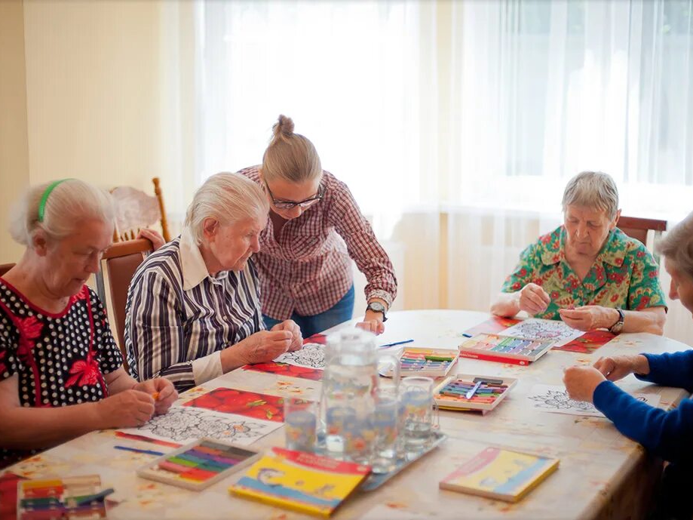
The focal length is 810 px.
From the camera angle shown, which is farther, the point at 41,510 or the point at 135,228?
the point at 135,228

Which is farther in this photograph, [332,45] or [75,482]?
[332,45]

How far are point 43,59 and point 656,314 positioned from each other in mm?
2977

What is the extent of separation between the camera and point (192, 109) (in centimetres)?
462

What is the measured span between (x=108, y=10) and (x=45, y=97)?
24.5 inches

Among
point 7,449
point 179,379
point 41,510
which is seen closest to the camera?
point 41,510

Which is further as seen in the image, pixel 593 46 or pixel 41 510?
pixel 593 46

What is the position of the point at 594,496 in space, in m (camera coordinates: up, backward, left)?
(-0.41, -1.38, -0.43)

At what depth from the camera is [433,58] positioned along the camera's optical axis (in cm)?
427

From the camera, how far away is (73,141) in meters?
4.03

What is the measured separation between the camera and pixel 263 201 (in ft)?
7.24

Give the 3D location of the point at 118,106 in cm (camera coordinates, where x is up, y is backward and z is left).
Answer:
(82, -429, 122)

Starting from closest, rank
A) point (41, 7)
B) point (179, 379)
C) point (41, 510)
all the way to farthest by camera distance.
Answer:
1. point (41, 510)
2. point (179, 379)
3. point (41, 7)

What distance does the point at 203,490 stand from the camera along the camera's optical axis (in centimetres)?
140

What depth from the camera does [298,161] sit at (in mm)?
2428

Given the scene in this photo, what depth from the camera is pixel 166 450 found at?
62.2 inches

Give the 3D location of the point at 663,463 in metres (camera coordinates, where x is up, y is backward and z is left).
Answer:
(-0.44, -1.76, -0.69)

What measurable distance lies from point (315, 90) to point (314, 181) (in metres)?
2.07

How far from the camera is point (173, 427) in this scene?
5.59 ft

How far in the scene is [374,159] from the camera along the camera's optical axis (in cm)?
441

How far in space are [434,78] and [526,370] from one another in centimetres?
251

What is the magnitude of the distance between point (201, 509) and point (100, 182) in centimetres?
315

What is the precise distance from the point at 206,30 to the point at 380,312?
2.56m
